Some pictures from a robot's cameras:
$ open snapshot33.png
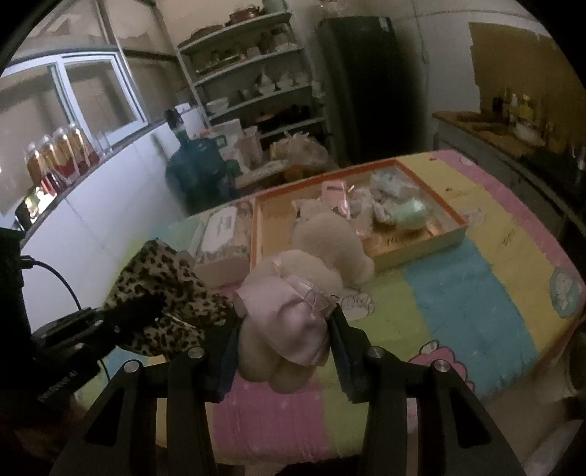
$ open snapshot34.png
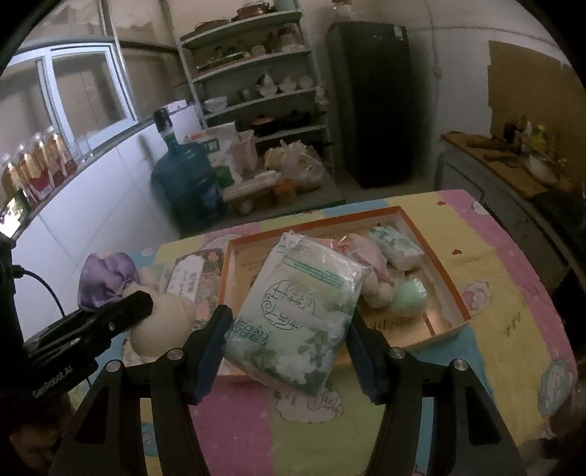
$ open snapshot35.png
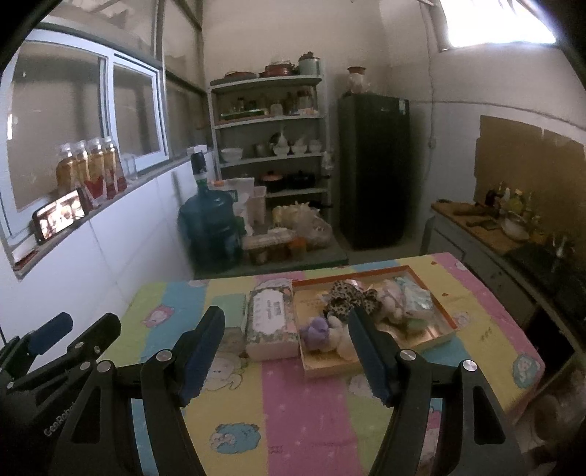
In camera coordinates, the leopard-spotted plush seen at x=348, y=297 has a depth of forty centimetres.
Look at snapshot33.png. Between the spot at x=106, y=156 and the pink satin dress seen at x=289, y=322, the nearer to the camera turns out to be the pink satin dress seen at x=289, y=322.
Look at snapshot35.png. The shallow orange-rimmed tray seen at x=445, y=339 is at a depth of thirty-two centimetres.
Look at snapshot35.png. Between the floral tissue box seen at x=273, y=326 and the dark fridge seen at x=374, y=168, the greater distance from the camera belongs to the dark fridge.
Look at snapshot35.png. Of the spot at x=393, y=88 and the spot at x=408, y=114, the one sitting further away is the spot at x=393, y=88.
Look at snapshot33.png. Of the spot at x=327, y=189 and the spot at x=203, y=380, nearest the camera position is the spot at x=203, y=380.
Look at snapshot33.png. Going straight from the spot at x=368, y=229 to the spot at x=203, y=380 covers twenty-six centimetres.
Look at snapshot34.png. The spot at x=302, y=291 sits ten centimetres from the camera.
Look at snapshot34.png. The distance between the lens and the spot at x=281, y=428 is eighteen centimetres.
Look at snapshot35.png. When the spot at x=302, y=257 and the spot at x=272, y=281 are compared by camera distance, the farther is the spot at x=302, y=257.
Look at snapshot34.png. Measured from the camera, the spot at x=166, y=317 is thirteen centimetres away.
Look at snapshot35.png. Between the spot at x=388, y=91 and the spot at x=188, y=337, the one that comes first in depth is the spot at x=188, y=337.
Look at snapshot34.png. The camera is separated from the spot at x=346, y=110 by one hundred fifty-six centimetres.
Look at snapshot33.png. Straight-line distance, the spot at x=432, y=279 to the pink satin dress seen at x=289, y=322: twenty-two centimetres.
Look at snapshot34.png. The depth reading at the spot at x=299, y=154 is ninety-five centimetres.
